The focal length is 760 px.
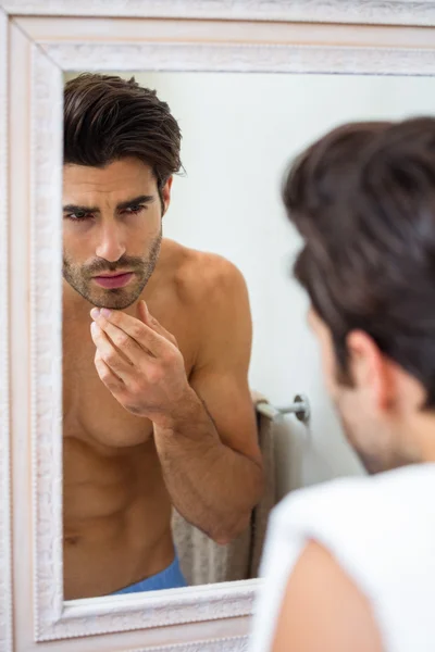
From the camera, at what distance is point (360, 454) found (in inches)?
29.3

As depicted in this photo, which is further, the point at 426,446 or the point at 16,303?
the point at 16,303

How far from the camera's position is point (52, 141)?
0.93 metres

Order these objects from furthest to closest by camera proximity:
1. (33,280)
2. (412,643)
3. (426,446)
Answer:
(33,280) → (426,446) → (412,643)

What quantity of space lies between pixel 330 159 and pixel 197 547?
626 millimetres

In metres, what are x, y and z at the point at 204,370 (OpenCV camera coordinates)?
(-0.02, 0.06, 1.02)

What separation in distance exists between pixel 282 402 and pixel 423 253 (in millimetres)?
500

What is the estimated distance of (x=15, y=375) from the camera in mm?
968

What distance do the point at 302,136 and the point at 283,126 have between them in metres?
0.03

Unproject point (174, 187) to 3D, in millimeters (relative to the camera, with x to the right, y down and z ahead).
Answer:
(-54, -176, 968)

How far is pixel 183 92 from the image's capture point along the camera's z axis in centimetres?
96

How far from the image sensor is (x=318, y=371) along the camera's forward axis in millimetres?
1050

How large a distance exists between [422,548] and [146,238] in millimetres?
561

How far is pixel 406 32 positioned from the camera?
1.03 metres

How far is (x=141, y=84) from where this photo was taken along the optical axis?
0.95 m

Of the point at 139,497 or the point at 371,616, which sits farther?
the point at 139,497

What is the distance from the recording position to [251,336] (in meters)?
1.02

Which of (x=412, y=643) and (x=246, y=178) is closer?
(x=412, y=643)

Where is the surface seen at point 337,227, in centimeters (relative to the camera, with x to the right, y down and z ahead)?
(9, -8, 59)

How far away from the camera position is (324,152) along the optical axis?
621 mm

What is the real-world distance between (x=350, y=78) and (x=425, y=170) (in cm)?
50

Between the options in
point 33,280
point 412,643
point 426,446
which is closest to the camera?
point 412,643

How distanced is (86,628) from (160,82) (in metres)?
0.73
